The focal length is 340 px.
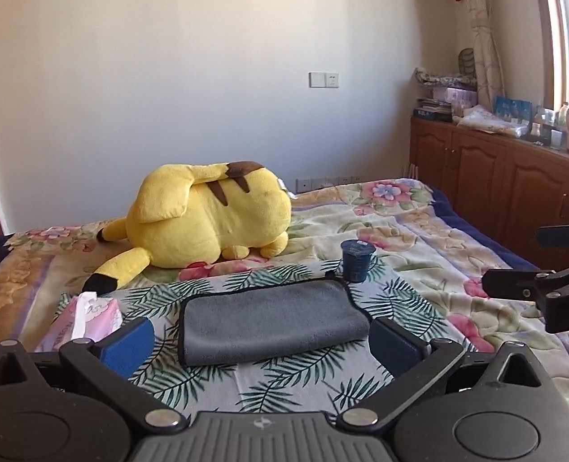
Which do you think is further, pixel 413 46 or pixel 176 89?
pixel 413 46

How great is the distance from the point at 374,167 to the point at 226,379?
1.756 metres

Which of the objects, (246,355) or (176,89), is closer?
(246,355)

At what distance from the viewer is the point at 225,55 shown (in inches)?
58.63

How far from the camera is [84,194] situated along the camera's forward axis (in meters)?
1.552

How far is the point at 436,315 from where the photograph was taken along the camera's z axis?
1.735 ft

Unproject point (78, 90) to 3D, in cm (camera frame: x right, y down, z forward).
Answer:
(-101.7, -71.9, 133.6)

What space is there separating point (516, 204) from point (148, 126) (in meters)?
1.777

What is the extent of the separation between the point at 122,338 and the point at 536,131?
1717mm

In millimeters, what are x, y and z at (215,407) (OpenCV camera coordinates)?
(-82, 217, 363)

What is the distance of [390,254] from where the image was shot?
0.778 m

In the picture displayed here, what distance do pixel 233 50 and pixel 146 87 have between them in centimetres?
46.7

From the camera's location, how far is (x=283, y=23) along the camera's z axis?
149.8 centimetres

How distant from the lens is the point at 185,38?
1.399 metres

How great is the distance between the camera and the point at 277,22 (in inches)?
58.55

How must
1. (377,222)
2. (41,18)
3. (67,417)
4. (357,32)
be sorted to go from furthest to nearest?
1. (357,32)
2. (41,18)
3. (377,222)
4. (67,417)

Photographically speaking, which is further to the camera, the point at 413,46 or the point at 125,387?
the point at 413,46

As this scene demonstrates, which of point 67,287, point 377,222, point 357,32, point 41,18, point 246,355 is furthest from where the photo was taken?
point 357,32

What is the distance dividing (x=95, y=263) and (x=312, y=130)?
136.5 centimetres

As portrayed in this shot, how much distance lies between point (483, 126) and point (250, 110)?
1.175m

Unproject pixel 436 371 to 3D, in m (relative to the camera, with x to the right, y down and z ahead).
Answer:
(0.041, 0.036, 0.076)

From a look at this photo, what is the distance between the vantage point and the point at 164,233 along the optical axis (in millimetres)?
670

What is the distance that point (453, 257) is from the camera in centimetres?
75.9
